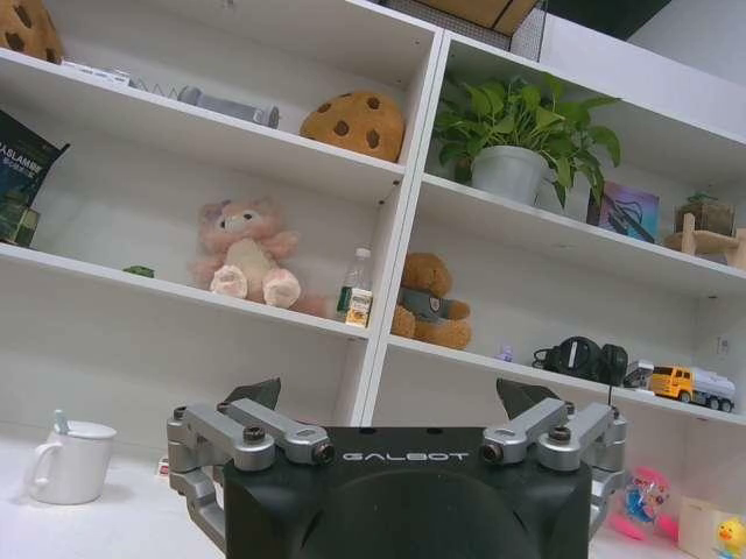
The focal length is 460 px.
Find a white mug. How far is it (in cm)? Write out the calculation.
Location: (70, 462)
Edges: (35, 451), (105, 474)
Span in the image = √((105 − 35)² + (474 − 451)²) = 74 px
Physical span ≈ 9.9 cm
Depth = focal length × physical span ÷ span in the image = 460 × 9.9 ÷ 74 = 61.5 cm
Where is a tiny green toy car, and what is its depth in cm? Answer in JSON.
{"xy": [138, 271], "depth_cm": 87.6}
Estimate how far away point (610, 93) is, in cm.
106.9
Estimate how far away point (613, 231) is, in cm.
113.1
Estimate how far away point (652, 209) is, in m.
1.161
